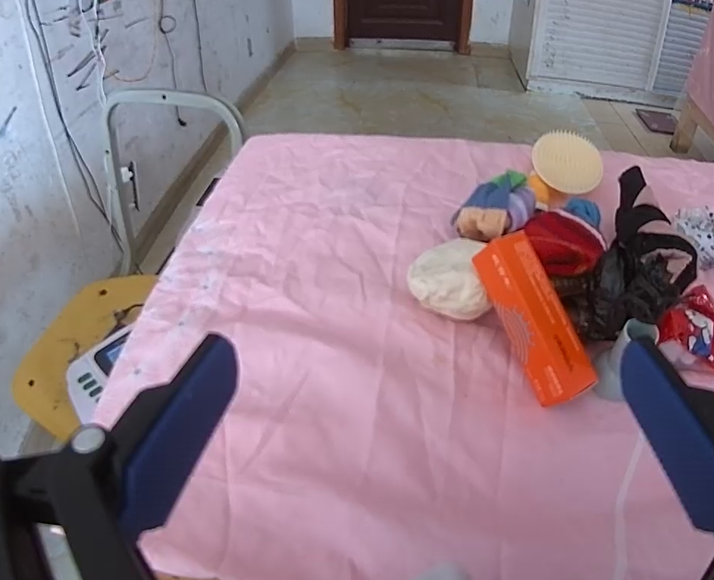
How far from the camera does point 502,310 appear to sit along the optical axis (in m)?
0.24

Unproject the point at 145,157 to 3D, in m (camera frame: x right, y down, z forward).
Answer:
(-0.709, -0.404, 1.382)

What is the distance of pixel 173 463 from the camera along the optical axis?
82 mm

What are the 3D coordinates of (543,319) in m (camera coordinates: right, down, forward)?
(0.093, 0.017, 0.223)

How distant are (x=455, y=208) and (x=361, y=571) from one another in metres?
0.27

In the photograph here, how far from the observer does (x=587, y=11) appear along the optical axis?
1.91 metres

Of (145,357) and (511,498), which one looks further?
(145,357)

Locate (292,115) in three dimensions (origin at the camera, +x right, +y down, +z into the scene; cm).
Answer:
(-33.1, -83.0, 214.1)

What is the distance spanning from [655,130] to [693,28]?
2.416 feet

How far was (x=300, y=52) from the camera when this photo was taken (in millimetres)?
2779

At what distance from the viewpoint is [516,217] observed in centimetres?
28.0

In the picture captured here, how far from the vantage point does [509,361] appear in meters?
0.25

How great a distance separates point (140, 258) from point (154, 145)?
0.38m

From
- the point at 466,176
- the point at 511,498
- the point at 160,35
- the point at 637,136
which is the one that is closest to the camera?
the point at 511,498

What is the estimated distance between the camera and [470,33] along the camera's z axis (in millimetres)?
2658

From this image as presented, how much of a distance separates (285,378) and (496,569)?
143 mm

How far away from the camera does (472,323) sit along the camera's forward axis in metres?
0.27

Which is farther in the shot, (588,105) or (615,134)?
(588,105)

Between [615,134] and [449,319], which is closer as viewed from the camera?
[449,319]

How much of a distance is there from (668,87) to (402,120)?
5.441 feet

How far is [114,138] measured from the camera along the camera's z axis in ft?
2.21

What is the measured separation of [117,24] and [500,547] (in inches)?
57.27

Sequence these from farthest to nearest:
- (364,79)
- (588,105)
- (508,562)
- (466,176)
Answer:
(364,79) → (588,105) → (466,176) → (508,562)
